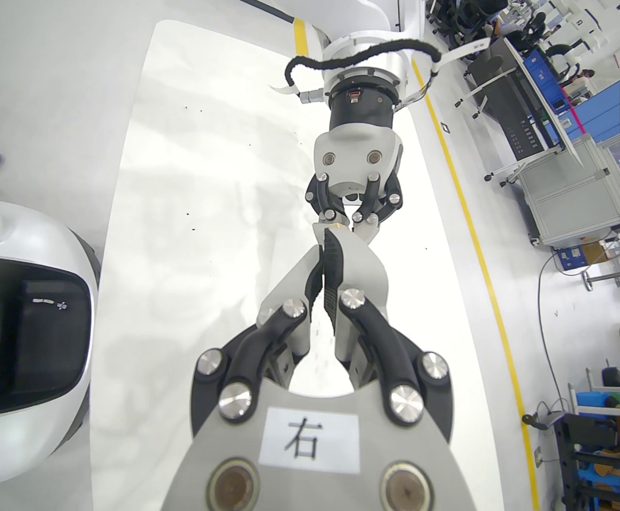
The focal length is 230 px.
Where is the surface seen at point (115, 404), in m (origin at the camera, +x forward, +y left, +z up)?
(0.207, 0.199, -0.161)

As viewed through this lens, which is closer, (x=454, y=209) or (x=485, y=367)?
(x=485, y=367)

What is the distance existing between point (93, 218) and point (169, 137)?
0.810 meters

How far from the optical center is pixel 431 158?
2011mm

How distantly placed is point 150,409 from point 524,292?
276.1 centimetres

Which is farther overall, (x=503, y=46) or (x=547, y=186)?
(x=503, y=46)

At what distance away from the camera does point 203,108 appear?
1.144 feet

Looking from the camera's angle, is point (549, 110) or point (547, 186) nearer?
point (549, 110)

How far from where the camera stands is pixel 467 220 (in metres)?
1.936

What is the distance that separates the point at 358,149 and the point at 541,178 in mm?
3382

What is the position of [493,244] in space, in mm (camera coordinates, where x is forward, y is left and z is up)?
(2007, -1620, -4)

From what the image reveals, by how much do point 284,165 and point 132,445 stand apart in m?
0.398

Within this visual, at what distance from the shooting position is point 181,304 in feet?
0.855

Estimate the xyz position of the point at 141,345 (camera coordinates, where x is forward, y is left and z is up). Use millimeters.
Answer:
(233, 184, -110)

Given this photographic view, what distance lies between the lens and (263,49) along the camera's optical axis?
0.439 m

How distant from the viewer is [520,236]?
2317mm

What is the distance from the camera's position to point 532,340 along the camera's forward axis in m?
1.818

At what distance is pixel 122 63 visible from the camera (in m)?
1.050

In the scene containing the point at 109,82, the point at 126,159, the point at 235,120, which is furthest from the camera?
the point at 109,82

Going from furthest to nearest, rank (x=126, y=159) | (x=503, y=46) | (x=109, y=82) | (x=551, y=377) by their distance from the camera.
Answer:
(x=503, y=46), (x=551, y=377), (x=109, y=82), (x=126, y=159)

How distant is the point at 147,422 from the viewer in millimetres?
213

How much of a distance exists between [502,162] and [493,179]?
50.7cm

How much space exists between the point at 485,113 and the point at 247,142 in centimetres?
399.9
